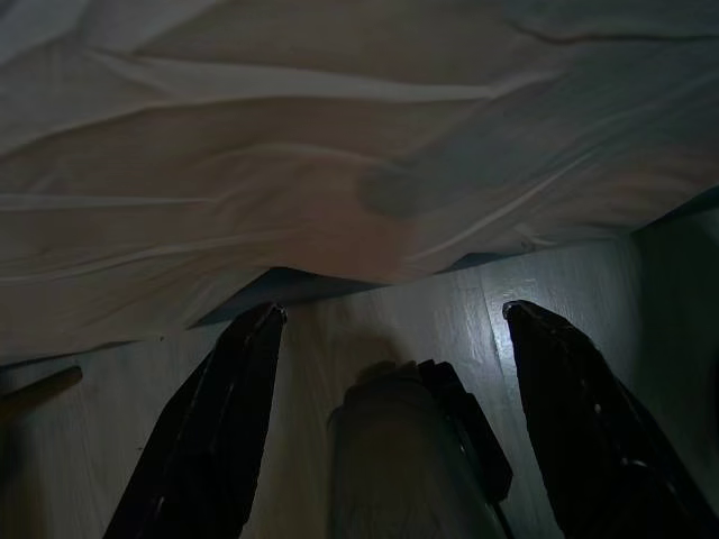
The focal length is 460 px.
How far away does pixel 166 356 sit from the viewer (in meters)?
0.552

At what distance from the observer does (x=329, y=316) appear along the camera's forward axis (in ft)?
1.757

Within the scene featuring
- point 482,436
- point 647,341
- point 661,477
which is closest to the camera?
point 661,477

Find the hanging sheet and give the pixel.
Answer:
(336, 145)

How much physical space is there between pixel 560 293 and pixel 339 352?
25.4cm

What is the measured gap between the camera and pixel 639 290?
1.604ft

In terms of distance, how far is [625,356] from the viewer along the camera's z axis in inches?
19.11

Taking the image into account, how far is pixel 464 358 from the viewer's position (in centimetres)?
51.2

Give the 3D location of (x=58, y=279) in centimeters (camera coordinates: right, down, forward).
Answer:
(-14.5, 0.4, 21.7)

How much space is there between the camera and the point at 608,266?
496 mm

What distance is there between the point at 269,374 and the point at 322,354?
1.432 feet

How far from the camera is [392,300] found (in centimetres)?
53.0

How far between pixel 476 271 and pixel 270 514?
0.363 m

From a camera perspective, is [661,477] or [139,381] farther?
[139,381]

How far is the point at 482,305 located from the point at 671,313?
195 millimetres

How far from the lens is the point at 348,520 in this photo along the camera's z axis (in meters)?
0.165

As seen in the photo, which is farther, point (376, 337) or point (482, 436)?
point (376, 337)

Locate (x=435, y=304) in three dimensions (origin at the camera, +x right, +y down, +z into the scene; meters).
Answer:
(0.082, 0.040, 0.523)
